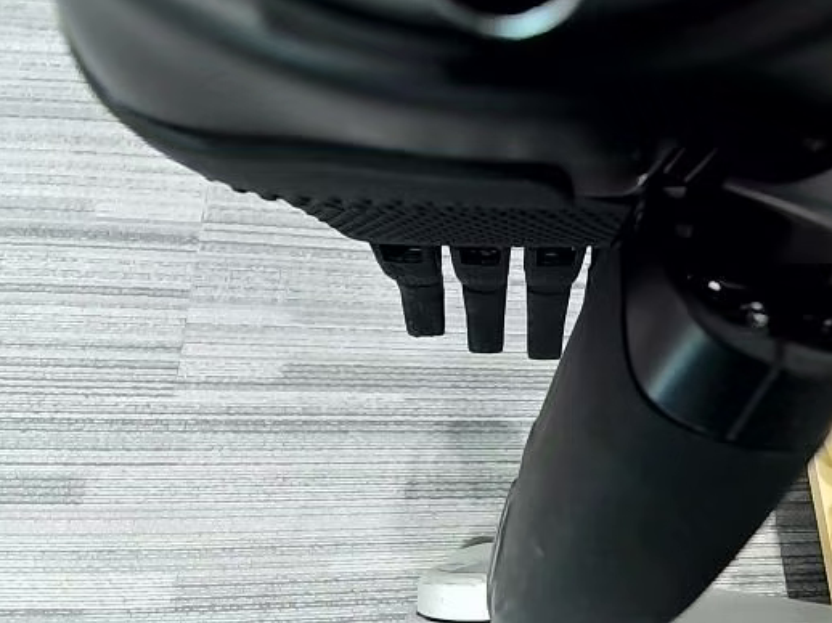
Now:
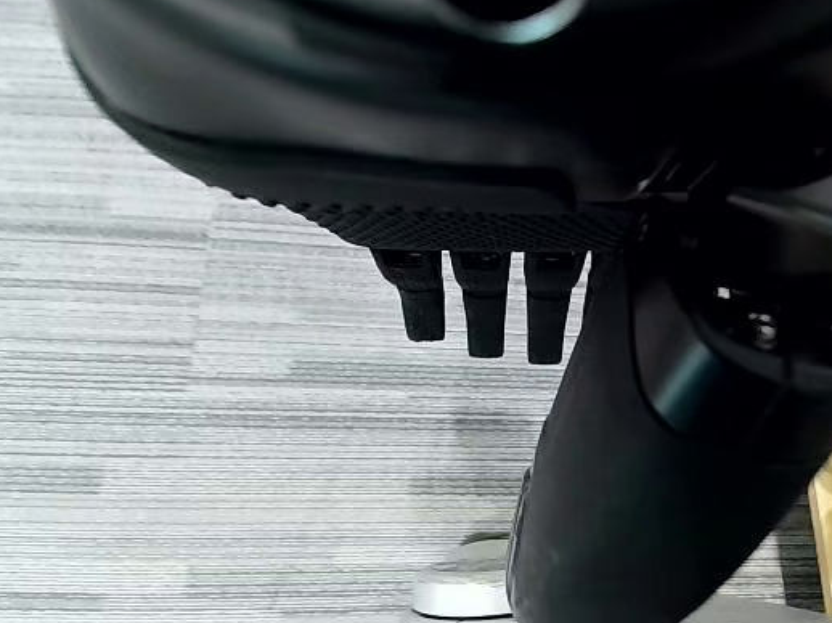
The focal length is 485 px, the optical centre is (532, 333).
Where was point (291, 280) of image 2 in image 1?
[283, 282]
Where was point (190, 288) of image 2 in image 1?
[178, 290]
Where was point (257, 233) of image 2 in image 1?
[249, 235]
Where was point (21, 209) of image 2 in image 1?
[3, 211]
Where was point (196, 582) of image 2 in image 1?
[184, 594]
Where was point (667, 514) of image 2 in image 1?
on the gripper
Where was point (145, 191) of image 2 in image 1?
[132, 193]
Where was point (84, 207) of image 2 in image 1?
[68, 209]
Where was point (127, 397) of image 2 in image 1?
[112, 403]
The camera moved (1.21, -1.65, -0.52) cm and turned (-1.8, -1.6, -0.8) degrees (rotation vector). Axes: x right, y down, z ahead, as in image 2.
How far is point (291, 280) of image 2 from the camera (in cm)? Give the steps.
In image 1: (283, 282)
Lens distortion: small
Corrected for the turn = (283, 282) rotated by (1.8, 1.6, 0.8) degrees = (300, 264)
Disparity in y = 264 - 280 = -16 px
Pixels from centre = 264 - 333 = -69 px
Depth = (focal length * move down - pixels from centre * move ahead) / disparity = (485 * (-1.65) - (-69) * (-0.52)) / (-16) = (-800.25 - 35.88) / (-16) = -836.13 / (-16) = 52.3 cm
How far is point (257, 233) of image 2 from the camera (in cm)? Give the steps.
In image 1: (249, 235)
Lens distortion: small
Corrected for the turn = (249, 235) rotated by (1.8, 1.6, 0.8) degrees = (266, 217)
Disparity in y = 217 - 233 = -16 px
Pixels from centre = 217 - 333 = -116 px
Depth = (focal length * move down - pixels from centre * move ahead) / disparity = (485 * (-1.65) - (-116) * (-0.52)) / (-16) = (-800.25 - 60.32) / (-16) = -860.57 / (-16) = 53.8 cm
